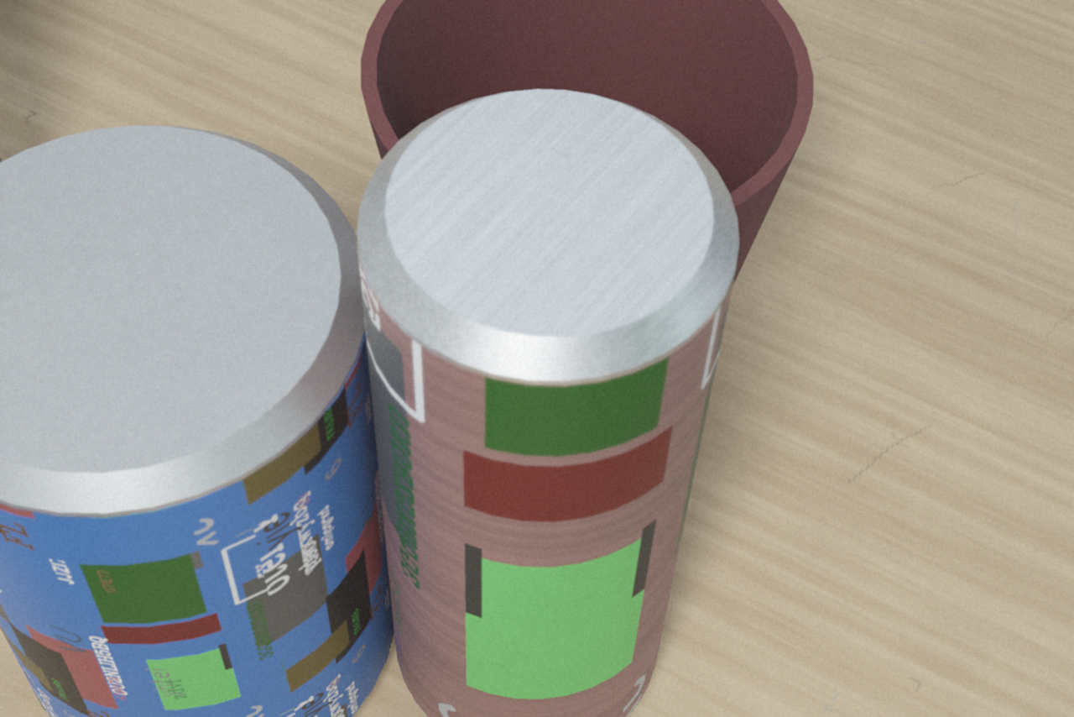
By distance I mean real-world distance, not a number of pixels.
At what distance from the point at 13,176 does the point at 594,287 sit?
0.329ft

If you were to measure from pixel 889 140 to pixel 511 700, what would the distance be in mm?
197

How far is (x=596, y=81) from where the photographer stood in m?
0.356

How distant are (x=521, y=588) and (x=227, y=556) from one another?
0.152ft

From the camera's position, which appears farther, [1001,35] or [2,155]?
[1001,35]

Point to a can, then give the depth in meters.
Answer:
[539, 392], 0.210 meters

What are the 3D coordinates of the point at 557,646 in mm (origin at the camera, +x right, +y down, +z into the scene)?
(3, 49, 271)

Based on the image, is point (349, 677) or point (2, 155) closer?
point (349, 677)

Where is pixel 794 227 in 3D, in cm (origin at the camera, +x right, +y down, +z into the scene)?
(6.3, -3.2, 39.7)

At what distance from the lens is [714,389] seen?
0.367 metres

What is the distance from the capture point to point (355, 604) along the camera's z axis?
28.5cm

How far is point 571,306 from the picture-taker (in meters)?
0.210

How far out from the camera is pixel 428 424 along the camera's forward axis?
0.226 m

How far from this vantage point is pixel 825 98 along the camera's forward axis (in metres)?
0.423

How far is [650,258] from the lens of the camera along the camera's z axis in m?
0.216

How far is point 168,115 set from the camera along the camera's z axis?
413mm

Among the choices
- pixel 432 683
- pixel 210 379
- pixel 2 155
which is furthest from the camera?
pixel 2 155

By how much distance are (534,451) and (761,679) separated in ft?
0.410
